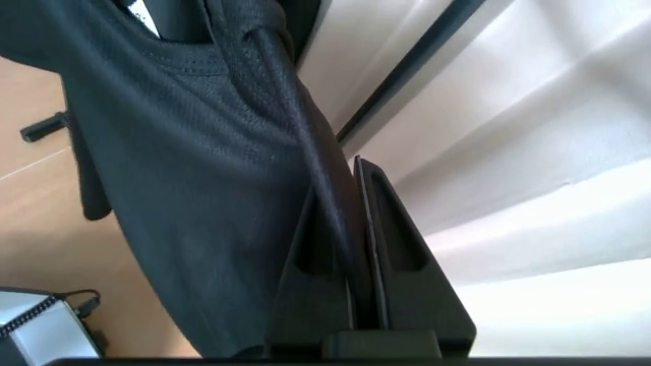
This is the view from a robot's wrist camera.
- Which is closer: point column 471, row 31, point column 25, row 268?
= point column 471, row 31
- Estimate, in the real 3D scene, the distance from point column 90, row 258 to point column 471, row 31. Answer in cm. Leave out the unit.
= 112
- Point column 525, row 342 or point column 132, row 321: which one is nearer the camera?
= point column 525, row 342
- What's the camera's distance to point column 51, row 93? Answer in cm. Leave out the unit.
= 110
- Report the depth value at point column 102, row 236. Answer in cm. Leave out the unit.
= 101
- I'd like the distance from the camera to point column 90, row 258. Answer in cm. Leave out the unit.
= 97
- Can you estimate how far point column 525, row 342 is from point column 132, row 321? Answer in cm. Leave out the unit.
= 103
